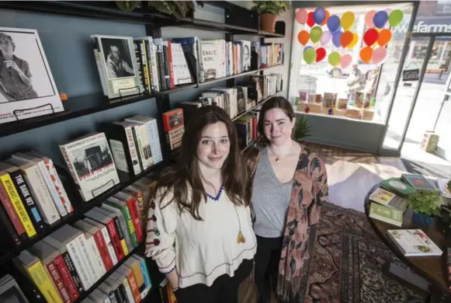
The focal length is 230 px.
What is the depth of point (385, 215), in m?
1.666
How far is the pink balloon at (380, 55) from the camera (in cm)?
372.1
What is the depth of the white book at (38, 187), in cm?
82.8
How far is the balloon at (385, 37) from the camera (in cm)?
360.7
